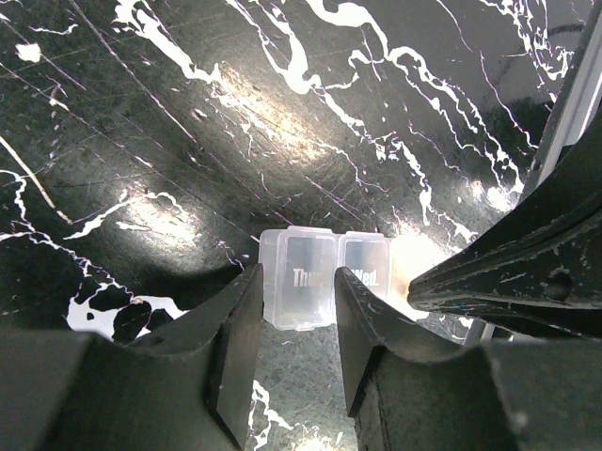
how much further back is point (468, 225) compared to point (118, 78) 3.9 inches
distance from camera to point (69, 82)? 4.9 inches
Along the optical axis, what's the offset from point (8, 169) to point (174, 132)? 1.0 inches
Tell me the distance between the camera and the containers near (324, 277). 5.8 inches
From where this photo was taken, how far away is point (256, 303)? 5.1 inches
What's the distance to point (311, 270) from the camera position? 5.7 inches
